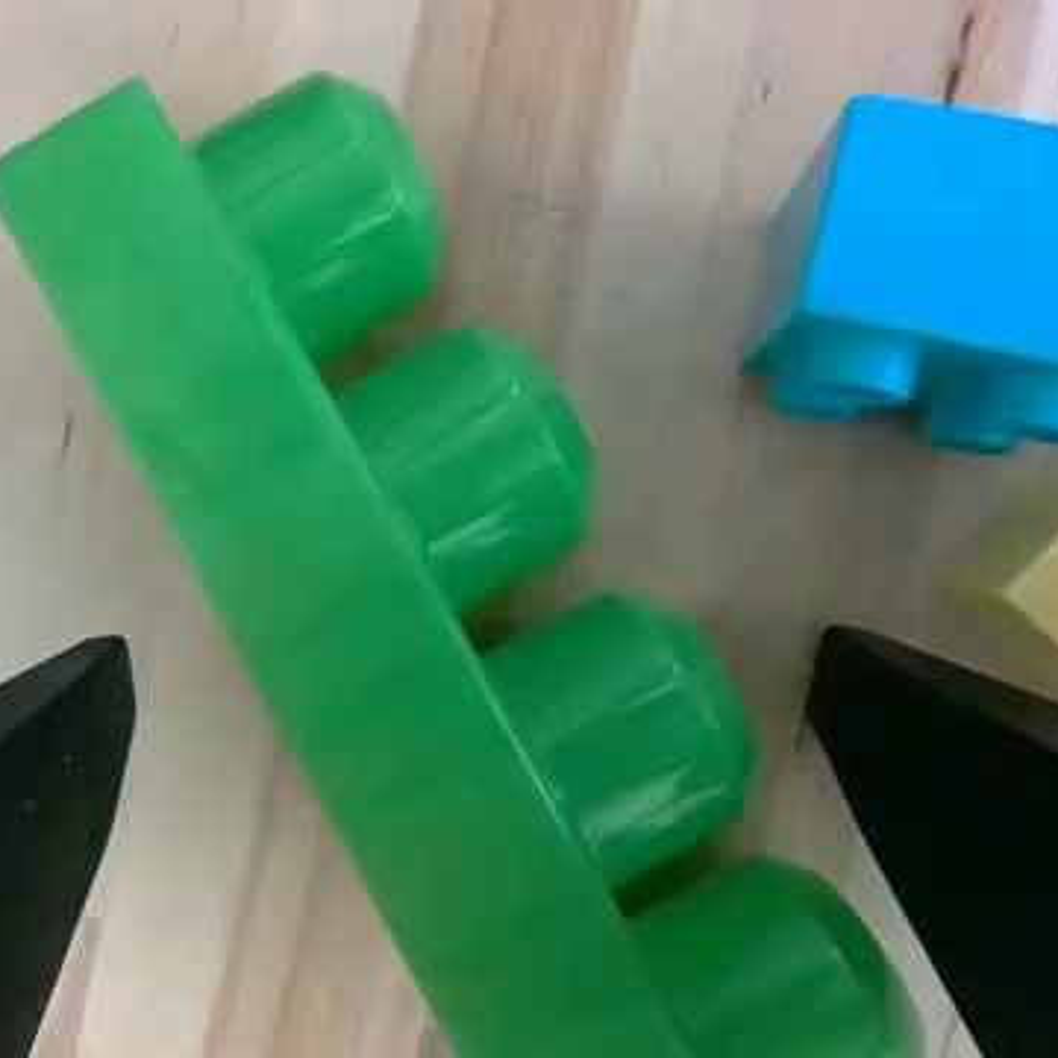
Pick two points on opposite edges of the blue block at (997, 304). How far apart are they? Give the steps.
True size ≈ 3.0 cm
Endpoints: (973, 451), (1027, 123)
Apparent size = √((1027 - 973)² + (451 - 123)²) = 332 px
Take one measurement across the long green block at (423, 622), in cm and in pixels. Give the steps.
True size ≈ 3.4 cm
Endpoints: (270, 710), (579, 534)
Apparent size = √((579 - 270)² + (710 - 534)²) = 356 px
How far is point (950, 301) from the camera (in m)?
0.07
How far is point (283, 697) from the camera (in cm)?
8.2
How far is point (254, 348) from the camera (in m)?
0.08
